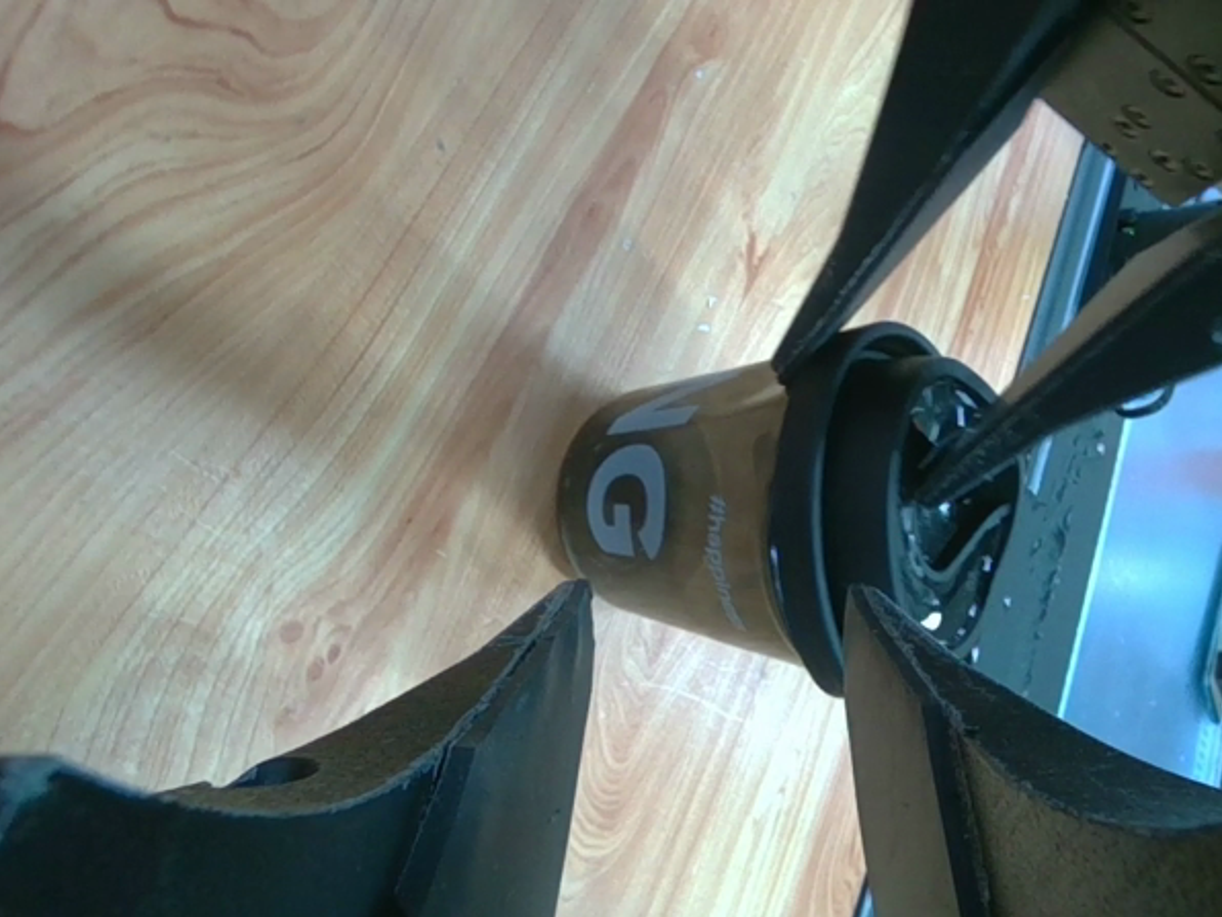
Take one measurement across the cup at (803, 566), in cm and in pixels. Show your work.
Real size: about 7.7 cm
Opposite edges: (747, 366), (839, 692)
Size in the image = sqrt((839 - 747)^2 + (692 - 366)^2) = 339 px
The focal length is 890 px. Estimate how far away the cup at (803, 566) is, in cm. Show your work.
Depth = focal length * real size / size in the image = 890 * 7.7 / 339 = 20.2 cm
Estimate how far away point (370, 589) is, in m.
0.211
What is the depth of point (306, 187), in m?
0.197
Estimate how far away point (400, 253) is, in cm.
21.4
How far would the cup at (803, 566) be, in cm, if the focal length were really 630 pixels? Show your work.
Depth = focal length * real size / size in the image = 630 * 7.7 / 339 = 14.3 cm
